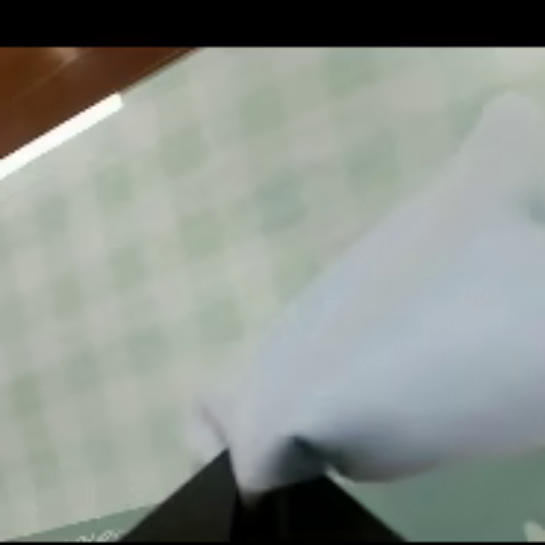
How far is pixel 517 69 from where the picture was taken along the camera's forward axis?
1.627 ft

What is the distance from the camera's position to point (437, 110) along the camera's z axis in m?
0.52

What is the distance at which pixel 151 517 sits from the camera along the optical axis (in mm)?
134

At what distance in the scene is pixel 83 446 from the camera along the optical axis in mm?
639

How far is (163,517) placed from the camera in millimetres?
139

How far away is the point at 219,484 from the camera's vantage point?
0.16m

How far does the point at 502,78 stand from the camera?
0.50 metres

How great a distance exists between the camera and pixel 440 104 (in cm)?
51.5

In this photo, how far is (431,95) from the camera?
51.8cm
